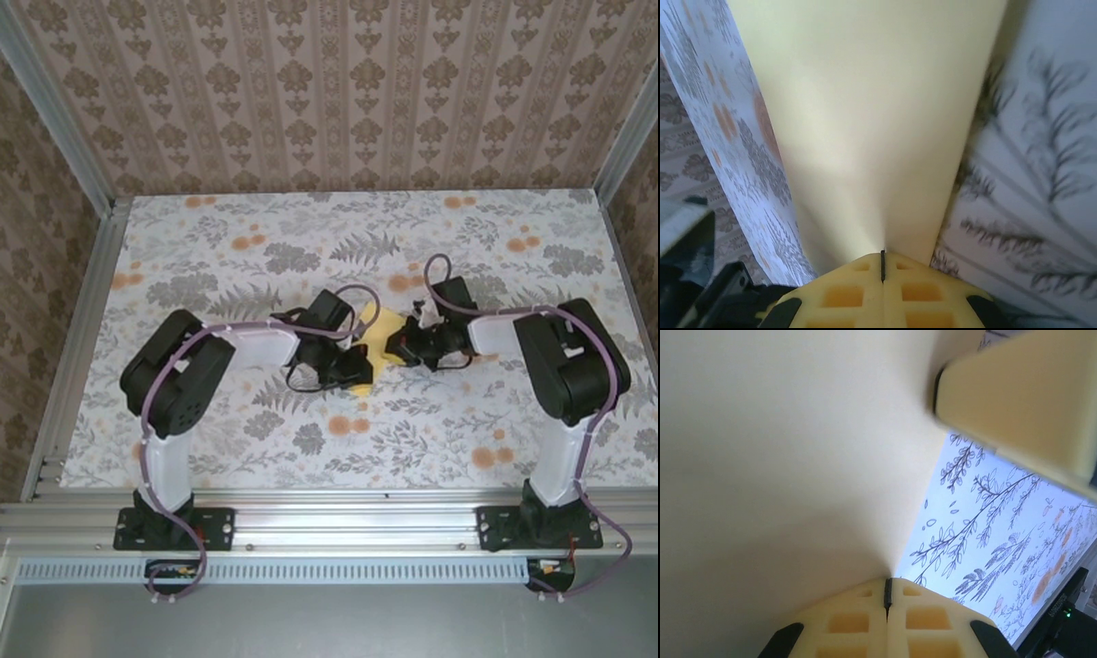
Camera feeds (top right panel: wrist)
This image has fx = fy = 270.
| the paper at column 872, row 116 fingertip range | 0.053 metres |
